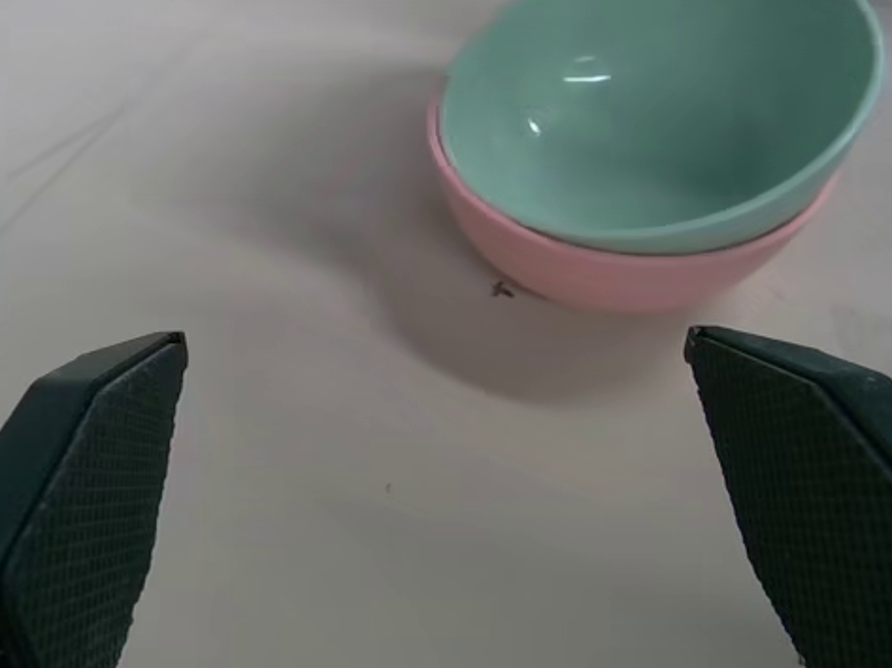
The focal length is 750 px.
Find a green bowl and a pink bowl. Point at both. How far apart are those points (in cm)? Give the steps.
Green bowl: at (664, 102), depth ≈ 27.5 cm
Pink bowl: at (572, 276), depth ≈ 21.9 cm
Offset in the image plane ≈ 8.2 cm
Depth offset = 27.5 − 21.9 = 5.6 cm
Total distance = √(offset in the image plane² + depth offset²) = √(8.2² + 5.6²) = 9.9 cm
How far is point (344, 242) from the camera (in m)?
0.285
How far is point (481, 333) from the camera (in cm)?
25.3
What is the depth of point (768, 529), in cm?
8.2
